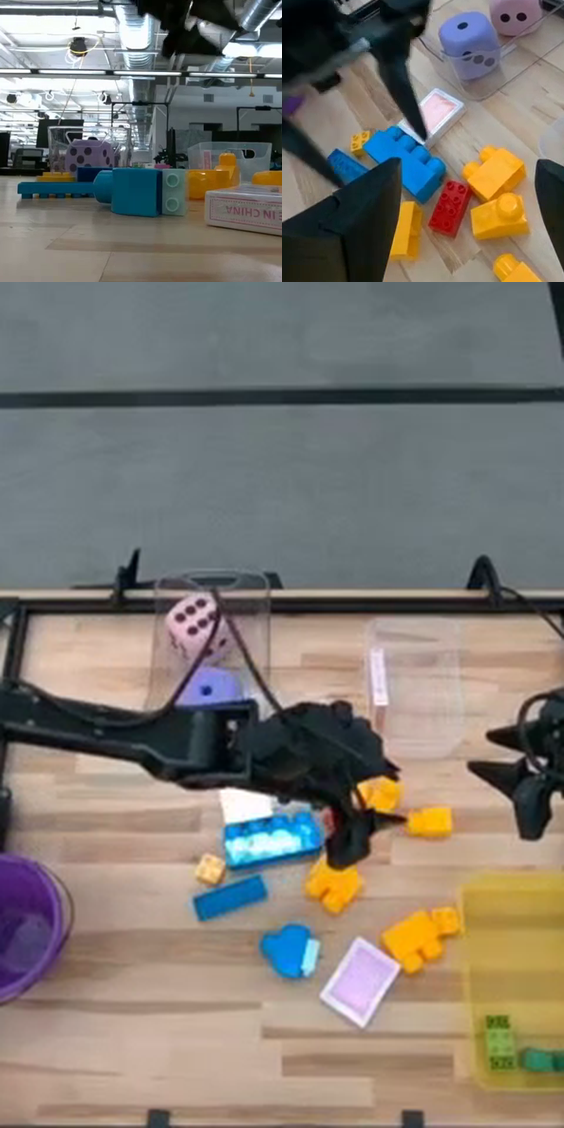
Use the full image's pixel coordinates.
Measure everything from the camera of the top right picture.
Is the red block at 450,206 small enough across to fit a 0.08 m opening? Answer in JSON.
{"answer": true}
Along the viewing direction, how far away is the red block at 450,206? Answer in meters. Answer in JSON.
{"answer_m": 0.381}
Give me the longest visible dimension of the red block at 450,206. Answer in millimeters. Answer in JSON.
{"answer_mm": 65}
